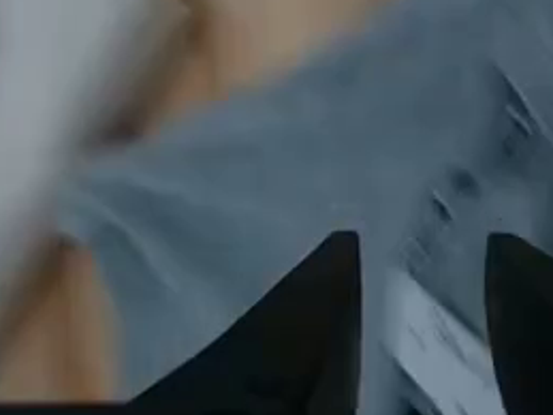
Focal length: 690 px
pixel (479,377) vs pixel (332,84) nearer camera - pixel (479,377)
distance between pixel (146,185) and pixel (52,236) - 0.079 m
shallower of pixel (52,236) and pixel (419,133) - pixel (419,133)
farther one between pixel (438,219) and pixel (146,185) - pixel (146,185)
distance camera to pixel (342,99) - 0.239 m
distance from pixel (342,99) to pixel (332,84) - 0.008 m
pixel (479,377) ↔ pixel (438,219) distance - 0.046 m
